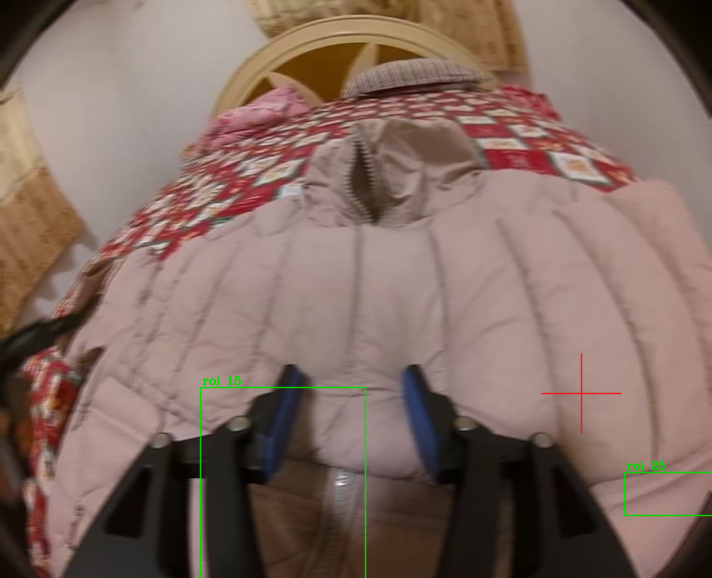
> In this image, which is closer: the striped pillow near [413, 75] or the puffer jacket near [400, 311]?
the puffer jacket
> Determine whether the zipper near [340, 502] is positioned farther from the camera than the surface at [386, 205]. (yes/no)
no
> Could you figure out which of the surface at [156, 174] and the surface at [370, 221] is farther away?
the surface at [156, 174]
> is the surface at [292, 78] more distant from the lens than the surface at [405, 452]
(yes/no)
yes
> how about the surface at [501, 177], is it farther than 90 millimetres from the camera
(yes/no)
yes
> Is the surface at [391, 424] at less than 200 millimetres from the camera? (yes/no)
yes
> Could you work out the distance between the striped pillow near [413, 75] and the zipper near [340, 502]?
approx. 1278 millimetres
